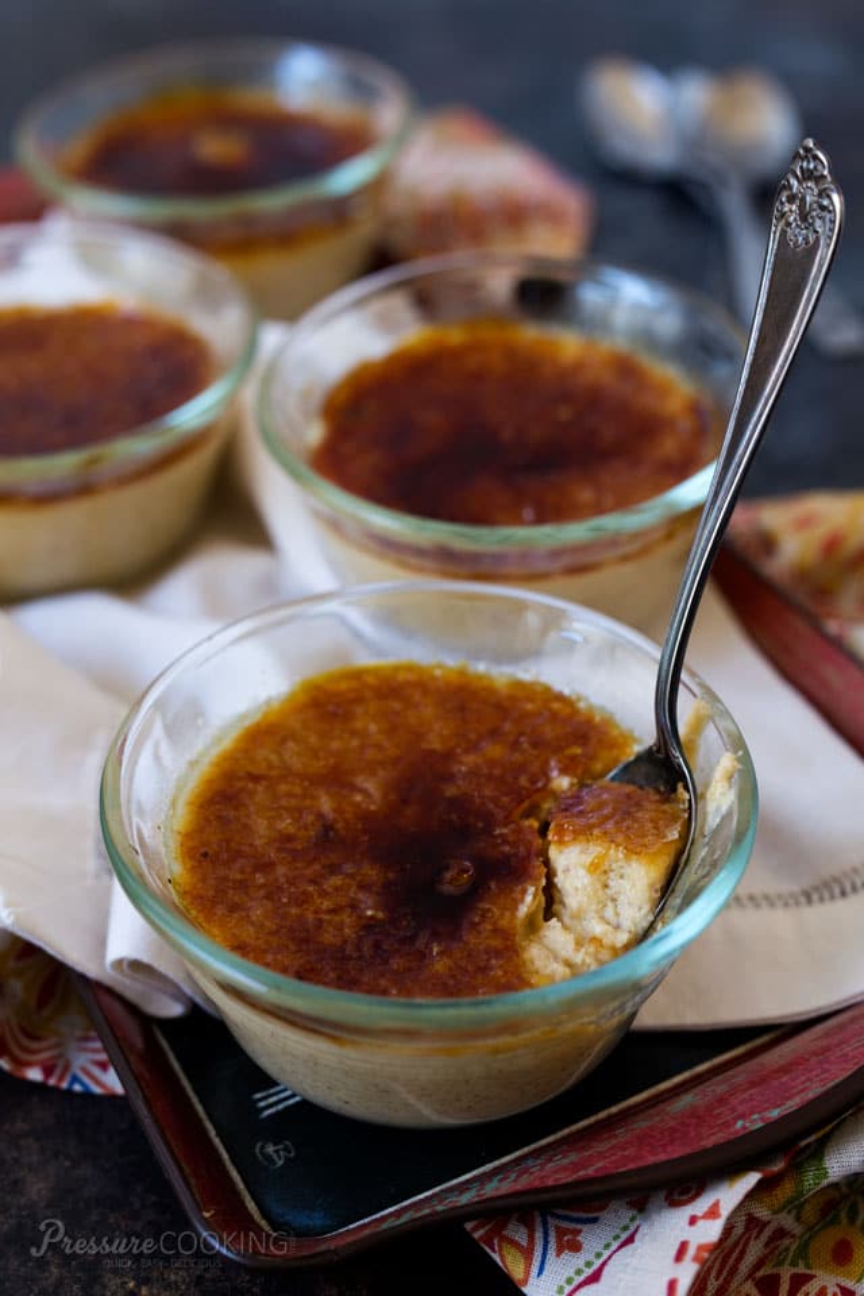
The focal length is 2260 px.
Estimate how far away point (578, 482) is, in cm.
45.3
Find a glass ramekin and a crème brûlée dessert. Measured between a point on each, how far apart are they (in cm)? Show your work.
Glass ramekin: pixel (388, 1029), depth ~ 32.7 cm
Crème brûlée dessert: pixel (424, 836), depth ~ 36.3 cm
Difference across the image ~ 2.5 cm
Depth difference = 36.3 - 32.7 = 3.6 cm
Distance = sqrt(difference across the image**2 + depth difference**2) = sqrt(2.5**2 + 3.6**2) = 4.4 cm
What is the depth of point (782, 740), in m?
0.423
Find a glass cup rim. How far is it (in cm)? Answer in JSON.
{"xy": [392, 1006], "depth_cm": 32.3}
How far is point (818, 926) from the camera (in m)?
0.388
